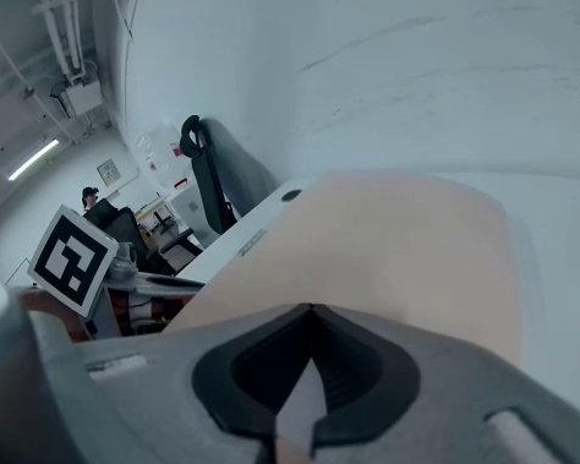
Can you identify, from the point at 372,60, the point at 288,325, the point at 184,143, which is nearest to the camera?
the point at 288,325

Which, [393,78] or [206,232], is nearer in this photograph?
[393,78]

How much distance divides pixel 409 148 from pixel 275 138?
43.5cm

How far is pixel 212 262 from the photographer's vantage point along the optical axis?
44.0 centimetres

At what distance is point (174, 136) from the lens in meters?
1.097

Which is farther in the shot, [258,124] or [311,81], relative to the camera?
[258,124]

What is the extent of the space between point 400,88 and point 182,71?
970 millimetres

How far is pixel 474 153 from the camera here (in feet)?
0.807

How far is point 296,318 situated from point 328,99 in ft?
1.590

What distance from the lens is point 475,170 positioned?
0.263 m

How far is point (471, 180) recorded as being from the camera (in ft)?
0.835

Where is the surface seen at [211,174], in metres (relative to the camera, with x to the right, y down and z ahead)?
(-0.330, -0.230, 0.718)

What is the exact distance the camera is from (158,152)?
1069 millimetres

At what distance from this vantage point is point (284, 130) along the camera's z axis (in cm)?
54.4

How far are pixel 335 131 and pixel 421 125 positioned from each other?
8.64 inches

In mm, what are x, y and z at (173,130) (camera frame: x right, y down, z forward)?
(-839, -679, 1080)

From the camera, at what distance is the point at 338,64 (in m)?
0.308

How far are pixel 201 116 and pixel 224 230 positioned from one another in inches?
23.18

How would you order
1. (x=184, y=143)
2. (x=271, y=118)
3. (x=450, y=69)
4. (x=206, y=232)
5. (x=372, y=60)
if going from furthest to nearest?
(x=206, y=232) > (x=184, y=143) > (x=271, y=118) > (x=372, y=60) > (x=450, y=69)

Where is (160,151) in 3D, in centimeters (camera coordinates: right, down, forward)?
(-90.1, -52.2, 107.5)

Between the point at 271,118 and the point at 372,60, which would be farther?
the point at 271,118

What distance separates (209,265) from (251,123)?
1.690 feet

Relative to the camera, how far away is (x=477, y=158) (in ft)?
0.805
